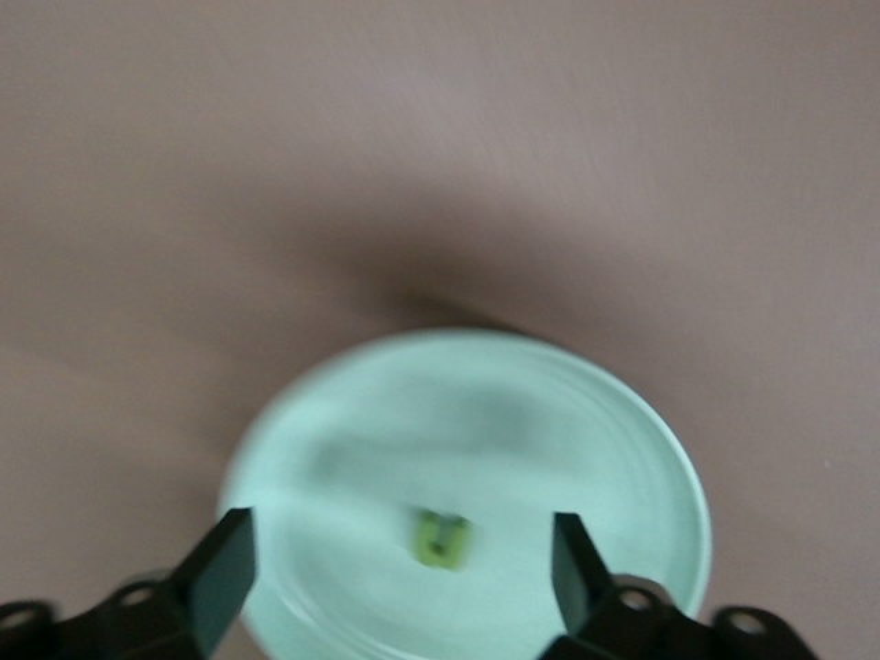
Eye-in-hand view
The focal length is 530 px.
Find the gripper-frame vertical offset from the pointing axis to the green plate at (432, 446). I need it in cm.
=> Up by 0.3 centimeters.
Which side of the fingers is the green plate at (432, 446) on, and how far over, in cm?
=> Right by 0.7 centimeters.
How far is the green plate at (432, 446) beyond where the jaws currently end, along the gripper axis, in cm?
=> 6.5 centimeters.
